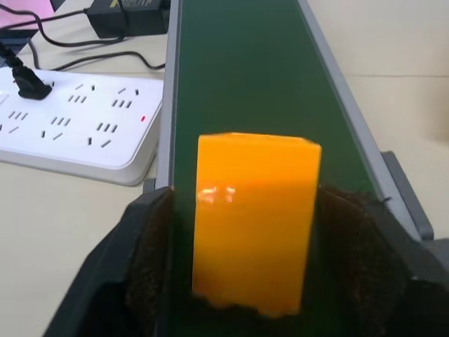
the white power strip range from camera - 24 cm
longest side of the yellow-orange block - 5 cm
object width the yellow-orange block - 4 cm
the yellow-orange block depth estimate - 9 cm
